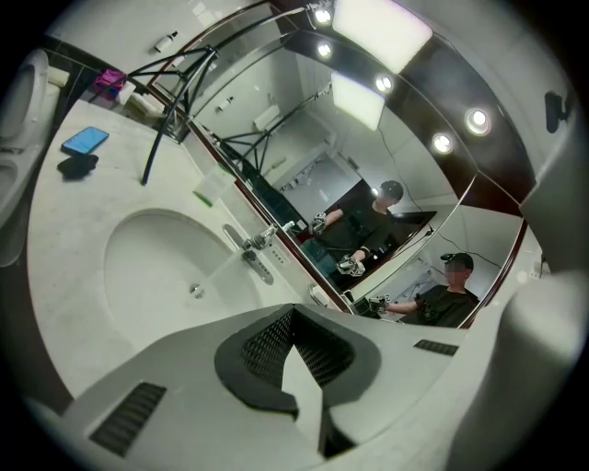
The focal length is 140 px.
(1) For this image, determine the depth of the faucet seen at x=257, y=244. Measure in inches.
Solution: 17.2
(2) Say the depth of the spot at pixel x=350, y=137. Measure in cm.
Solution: 158.9
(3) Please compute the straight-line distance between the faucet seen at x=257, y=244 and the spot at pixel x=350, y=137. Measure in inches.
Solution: 78.2
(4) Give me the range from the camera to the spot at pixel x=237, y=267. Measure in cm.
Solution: 42.3
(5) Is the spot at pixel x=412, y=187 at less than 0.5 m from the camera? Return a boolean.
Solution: false
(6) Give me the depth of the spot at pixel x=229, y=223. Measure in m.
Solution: 0.522
